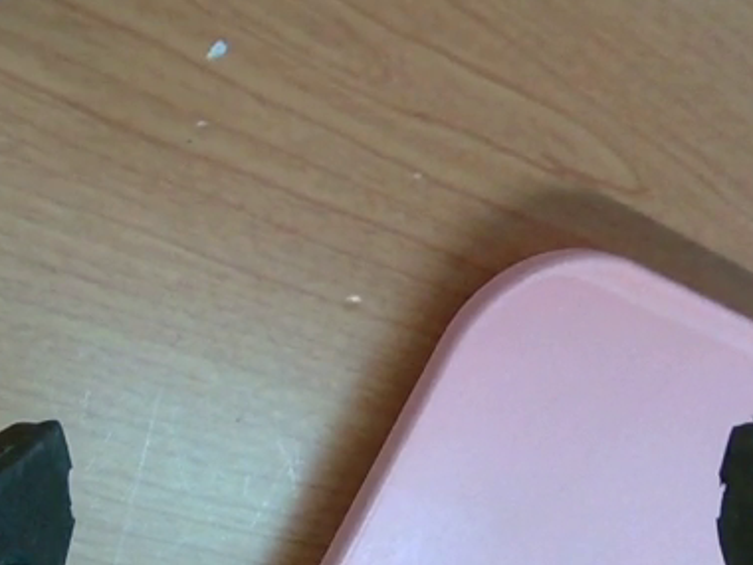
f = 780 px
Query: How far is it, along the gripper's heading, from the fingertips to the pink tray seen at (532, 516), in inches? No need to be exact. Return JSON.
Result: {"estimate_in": 3}
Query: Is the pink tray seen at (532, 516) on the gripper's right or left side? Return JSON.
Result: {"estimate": "right"}
